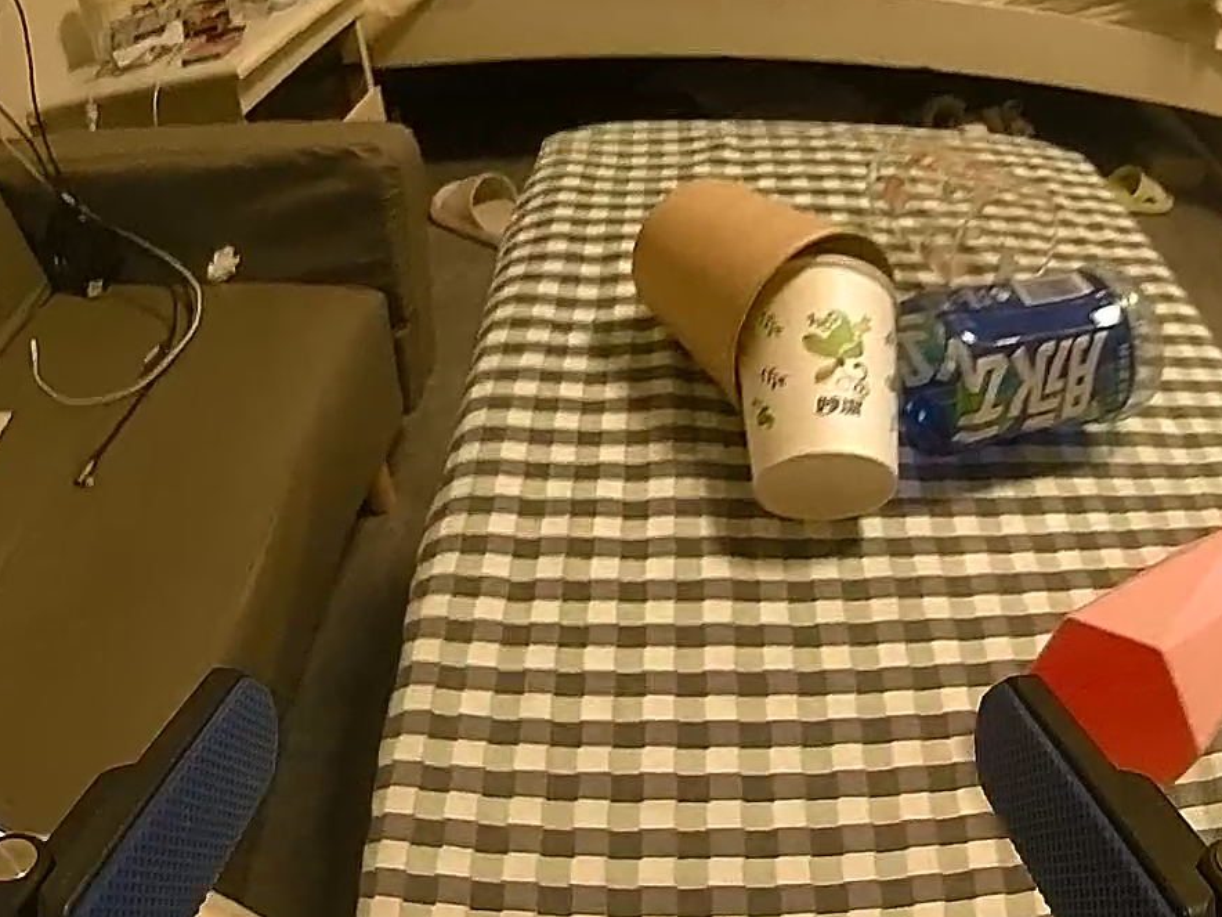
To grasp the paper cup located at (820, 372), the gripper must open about 5.8 cm.
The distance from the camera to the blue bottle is 30.1 cm.
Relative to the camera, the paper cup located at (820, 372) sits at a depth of 29.5 cm.
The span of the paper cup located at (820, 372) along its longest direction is 10.0 cm.
